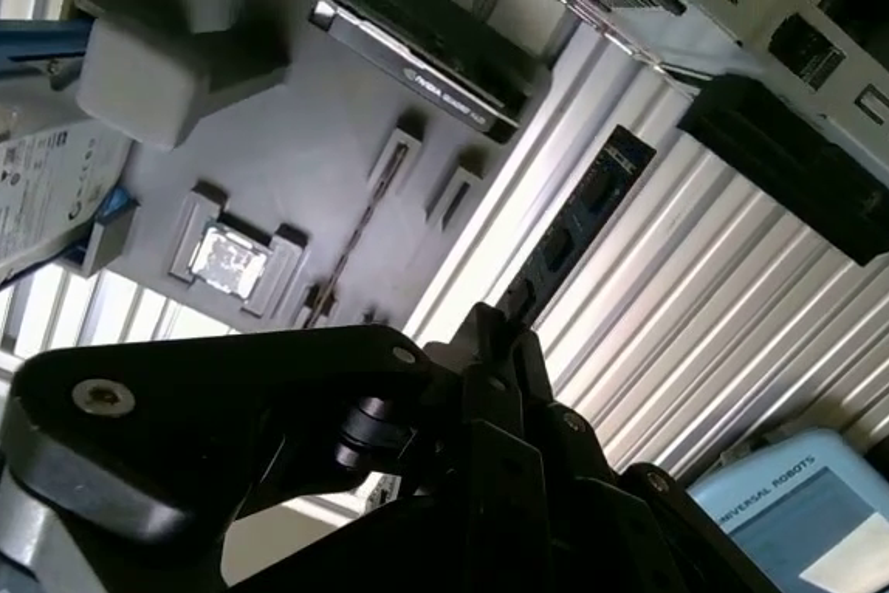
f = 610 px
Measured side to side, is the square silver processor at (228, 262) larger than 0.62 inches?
Yes
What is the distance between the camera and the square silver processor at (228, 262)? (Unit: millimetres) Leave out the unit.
335
